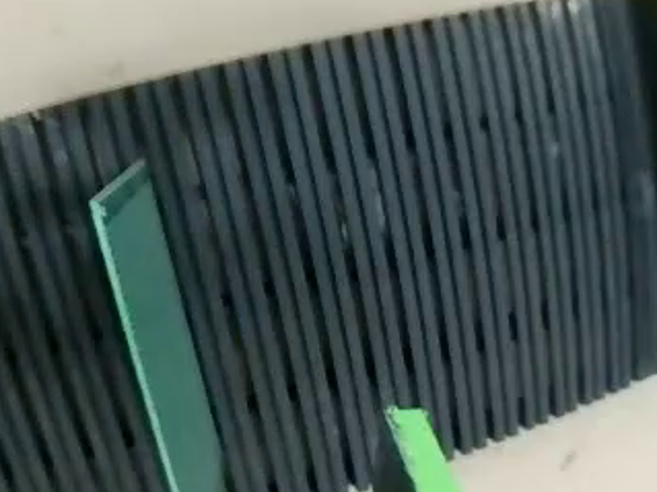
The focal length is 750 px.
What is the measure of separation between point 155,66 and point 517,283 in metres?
0.16

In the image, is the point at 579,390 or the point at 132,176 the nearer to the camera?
the point at 132,176

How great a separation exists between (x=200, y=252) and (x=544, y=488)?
217 mm

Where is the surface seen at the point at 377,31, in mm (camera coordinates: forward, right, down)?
(258, 19, -75)

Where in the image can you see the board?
[163,359]

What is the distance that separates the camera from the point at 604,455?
359mm

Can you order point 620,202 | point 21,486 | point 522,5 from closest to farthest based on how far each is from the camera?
1. point 21,486
2. point 522,5
3. point 620,202

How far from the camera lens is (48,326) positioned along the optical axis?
0.24m

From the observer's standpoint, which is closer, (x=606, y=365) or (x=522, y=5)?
(x=522, y=5)

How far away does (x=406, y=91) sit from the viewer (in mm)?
265

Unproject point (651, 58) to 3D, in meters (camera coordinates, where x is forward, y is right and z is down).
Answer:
(0.288, 0.137, -0.077)

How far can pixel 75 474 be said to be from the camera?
0.26 meters

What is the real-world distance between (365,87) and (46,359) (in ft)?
0.48

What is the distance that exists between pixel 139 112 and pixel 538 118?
15.3 centimetres

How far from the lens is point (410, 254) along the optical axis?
279 millimetres

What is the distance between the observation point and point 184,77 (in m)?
0.24

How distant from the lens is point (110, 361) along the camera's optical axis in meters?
0.25

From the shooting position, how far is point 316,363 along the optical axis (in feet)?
0.90
